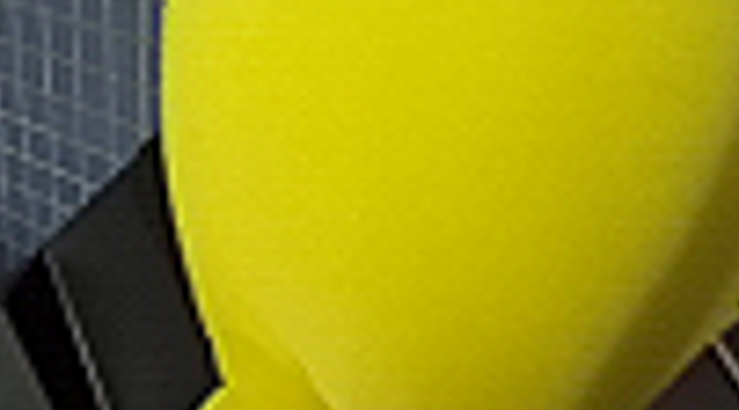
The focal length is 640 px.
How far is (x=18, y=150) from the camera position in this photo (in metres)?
0.77

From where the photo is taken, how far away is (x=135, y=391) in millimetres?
467

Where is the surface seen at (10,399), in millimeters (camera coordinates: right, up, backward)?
(-288, -156, -500)

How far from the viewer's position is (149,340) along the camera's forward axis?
43.7 cm

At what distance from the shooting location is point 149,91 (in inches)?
25.40

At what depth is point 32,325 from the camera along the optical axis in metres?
0.47

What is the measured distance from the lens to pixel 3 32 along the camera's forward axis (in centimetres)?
70.3

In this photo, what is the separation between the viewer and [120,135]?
2.252ft

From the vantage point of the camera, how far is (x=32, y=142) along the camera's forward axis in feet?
2.48

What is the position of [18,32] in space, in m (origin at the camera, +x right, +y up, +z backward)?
(-0.406, 0.198, -0.692)

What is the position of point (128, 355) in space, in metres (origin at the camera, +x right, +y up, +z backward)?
(-0.176, -0.109, -0.459)

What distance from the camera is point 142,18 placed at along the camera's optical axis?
0.61 meters
